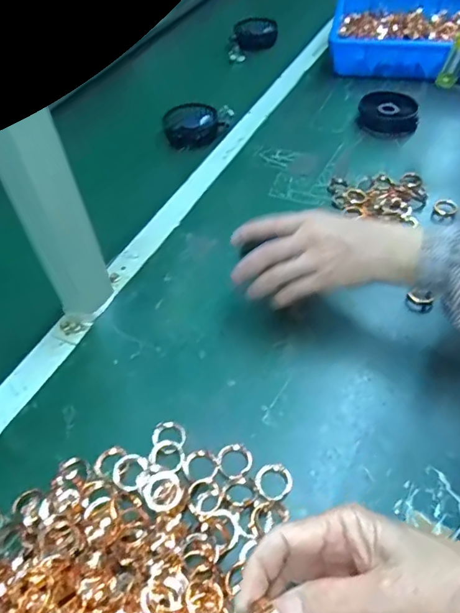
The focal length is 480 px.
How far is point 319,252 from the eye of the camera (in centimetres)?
43.2

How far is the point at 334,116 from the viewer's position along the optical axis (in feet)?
2.427

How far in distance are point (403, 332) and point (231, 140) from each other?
0.404 meters

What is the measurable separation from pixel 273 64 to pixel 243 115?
0.662 feet

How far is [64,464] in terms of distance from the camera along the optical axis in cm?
39.4

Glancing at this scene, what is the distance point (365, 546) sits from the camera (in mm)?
268

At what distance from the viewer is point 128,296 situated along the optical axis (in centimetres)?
52.4

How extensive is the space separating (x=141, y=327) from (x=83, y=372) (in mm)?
73

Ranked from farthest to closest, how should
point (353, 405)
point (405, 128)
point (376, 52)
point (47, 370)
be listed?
1. point (376, 52)
2. point (405, 128)
3. point (47, 370)
4. point (353, 405)

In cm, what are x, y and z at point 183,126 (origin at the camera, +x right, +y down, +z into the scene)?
(-7.2, -27.7, 74.2)

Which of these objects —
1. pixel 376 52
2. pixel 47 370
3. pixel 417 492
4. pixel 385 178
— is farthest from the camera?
pixel 376 52

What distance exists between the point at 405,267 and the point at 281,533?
24.5 centimetres

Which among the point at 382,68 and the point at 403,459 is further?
the point at 382,68

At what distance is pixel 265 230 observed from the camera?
46.8cm

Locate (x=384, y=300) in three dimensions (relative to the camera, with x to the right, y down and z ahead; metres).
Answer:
(0.163, -0.006, 0.510)

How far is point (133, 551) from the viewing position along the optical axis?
350mm

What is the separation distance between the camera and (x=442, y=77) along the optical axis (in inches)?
24.47

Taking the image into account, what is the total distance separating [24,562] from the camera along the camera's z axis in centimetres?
33.8

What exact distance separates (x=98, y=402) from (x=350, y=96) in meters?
0.625

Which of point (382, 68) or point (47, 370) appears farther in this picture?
point (382, 68)

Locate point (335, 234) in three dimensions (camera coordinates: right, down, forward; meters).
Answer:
(0.097, -0.066, 0.440)

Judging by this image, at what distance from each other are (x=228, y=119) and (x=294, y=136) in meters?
0.135

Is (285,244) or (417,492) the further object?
(285,244)
